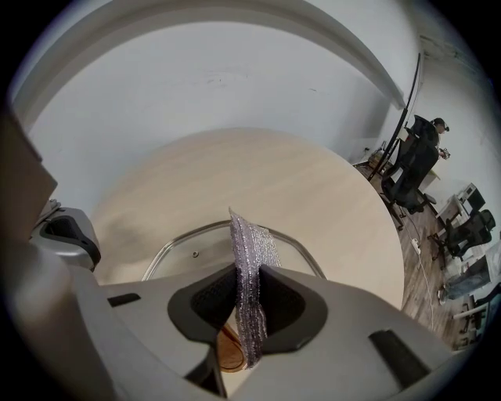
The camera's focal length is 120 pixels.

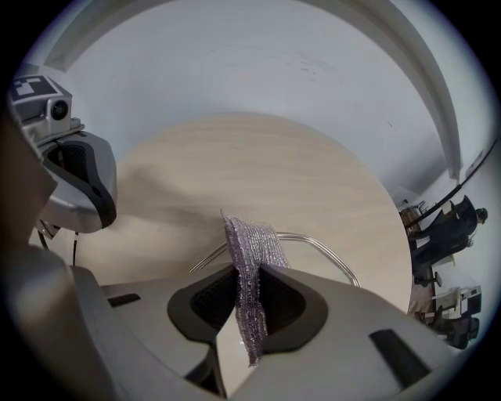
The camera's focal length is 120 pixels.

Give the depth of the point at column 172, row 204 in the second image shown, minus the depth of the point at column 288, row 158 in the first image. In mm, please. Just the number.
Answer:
-172
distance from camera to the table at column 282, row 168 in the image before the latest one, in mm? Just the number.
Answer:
338
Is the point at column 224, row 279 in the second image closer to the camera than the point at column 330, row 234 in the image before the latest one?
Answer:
yes
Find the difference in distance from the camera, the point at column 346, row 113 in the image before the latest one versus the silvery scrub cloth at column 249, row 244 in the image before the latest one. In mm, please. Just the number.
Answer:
725
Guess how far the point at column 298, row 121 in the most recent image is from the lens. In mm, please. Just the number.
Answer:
550
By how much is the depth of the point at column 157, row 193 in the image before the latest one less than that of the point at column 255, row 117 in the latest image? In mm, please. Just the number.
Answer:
211
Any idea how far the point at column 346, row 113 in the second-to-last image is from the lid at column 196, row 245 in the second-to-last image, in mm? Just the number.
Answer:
1582
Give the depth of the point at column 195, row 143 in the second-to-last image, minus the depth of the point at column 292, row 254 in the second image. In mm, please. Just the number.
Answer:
307
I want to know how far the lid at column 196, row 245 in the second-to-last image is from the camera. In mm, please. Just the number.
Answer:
196
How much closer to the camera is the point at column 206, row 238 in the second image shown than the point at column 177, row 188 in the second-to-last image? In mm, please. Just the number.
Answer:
115
